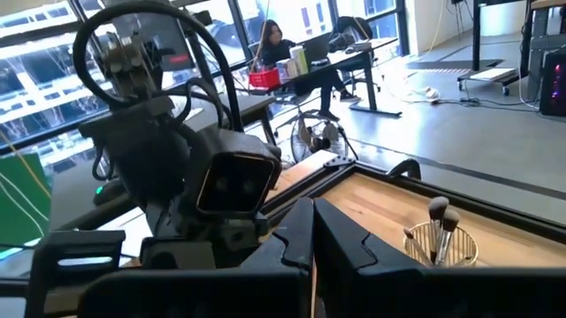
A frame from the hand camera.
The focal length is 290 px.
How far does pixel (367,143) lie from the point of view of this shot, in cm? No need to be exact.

272 cm

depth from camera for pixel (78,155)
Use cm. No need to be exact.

292 cm

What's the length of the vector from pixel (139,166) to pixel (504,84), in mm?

3464 mm

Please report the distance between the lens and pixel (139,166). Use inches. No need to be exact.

8 in

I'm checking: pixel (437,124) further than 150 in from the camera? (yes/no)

No

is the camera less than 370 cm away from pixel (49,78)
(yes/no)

Yes

